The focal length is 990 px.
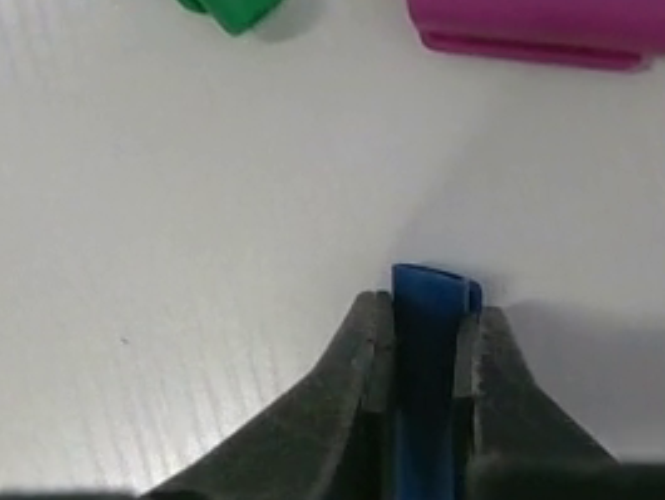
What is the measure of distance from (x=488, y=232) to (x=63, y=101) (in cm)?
6.8

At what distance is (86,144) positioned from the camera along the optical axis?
158 mm

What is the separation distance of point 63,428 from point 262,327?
37 millimetres

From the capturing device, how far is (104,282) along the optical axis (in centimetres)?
16.2

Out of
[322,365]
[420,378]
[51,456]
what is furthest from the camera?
[51,456]

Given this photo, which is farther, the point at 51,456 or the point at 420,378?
the point at 51,456

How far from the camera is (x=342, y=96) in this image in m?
0.150

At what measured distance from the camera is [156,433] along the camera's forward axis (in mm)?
167

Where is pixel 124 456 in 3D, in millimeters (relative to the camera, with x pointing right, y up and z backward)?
(-33, -33, -168)

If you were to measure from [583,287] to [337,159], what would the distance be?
1.69 inches

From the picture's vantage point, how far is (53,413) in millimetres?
169

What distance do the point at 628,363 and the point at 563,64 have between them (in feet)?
0.158

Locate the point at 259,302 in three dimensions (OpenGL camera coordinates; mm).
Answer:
(-11, -8, -159)

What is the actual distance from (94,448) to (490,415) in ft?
0.296

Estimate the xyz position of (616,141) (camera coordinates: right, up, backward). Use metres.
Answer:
(0.043, 0.016, -0.145)

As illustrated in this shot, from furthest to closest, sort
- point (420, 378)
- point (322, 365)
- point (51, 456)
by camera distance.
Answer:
point (51, 456) → point (420, 378) → point (322, 365)

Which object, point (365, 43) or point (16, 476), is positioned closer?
point (365, 43)

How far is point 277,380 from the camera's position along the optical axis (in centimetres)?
16.2

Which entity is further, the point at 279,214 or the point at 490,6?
the point at 279,214

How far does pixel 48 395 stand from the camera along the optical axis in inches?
6.62

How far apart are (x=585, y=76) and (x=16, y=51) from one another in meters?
0.086

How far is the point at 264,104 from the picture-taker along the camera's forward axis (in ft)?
0.499

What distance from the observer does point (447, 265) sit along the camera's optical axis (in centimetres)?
15.3
